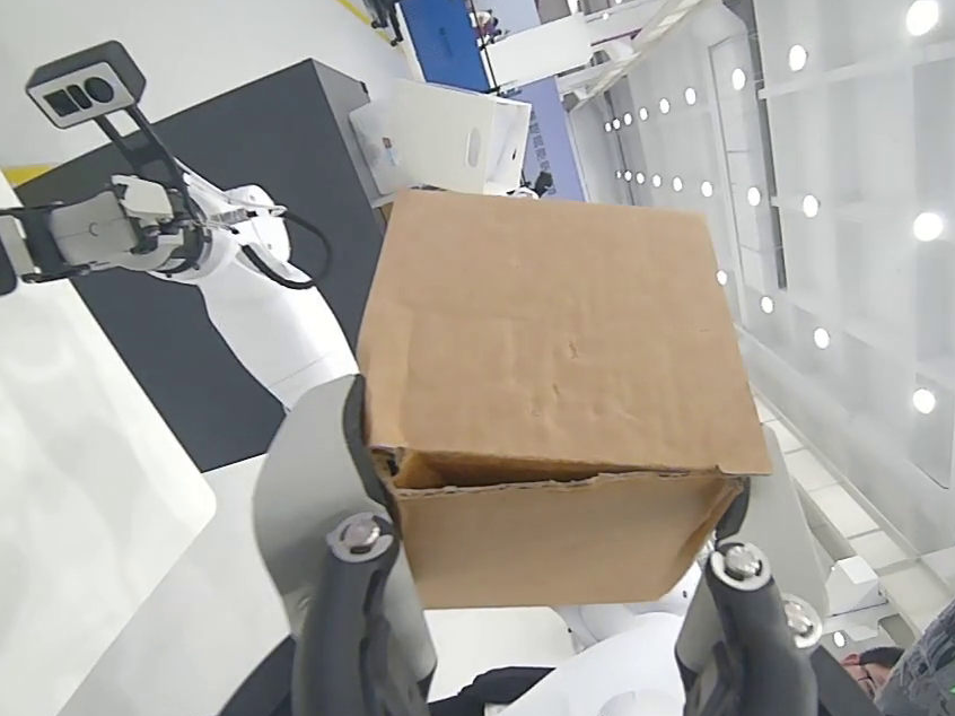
Prompt: How wide is the carton at <559, 357>, for grasping purposes? Answer in a sentence.
Response: Side to side, the width of the carton at <559, 357> is about 3.0 inches.

Prompt: Checking: how far is the carton at <559, 357> from my camera right now? Answer in a sentence.
Response: The estimated depth of the carton at <559, 357> from the camera is 4.4 inches.

